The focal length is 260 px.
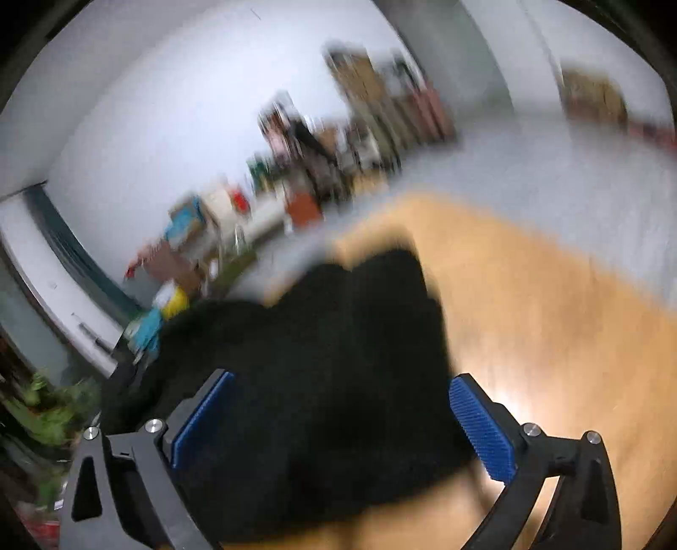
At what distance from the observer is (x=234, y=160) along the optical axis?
6.606 ft

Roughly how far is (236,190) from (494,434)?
2301 millimetres

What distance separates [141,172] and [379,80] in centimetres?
243.0

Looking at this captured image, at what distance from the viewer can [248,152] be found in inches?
79.37

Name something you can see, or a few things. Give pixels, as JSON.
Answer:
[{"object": "grey floor", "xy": [529, 160]}, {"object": "green plant", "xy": [38, 406]}]

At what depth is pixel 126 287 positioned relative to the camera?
2067mm

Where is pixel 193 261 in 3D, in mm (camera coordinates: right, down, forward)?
(-1256, -276, 1974)

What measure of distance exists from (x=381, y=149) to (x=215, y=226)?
153.2 cm

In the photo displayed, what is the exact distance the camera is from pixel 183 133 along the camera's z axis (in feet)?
5.73

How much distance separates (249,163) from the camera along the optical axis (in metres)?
2.06

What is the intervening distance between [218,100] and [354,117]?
4.243 ft

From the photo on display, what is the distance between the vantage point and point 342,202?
1945 mm

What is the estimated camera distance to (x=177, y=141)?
69.23 inches

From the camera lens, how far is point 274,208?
210.0 centimetres

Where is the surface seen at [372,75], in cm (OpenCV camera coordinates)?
(31.4, -204.9, 179.5)
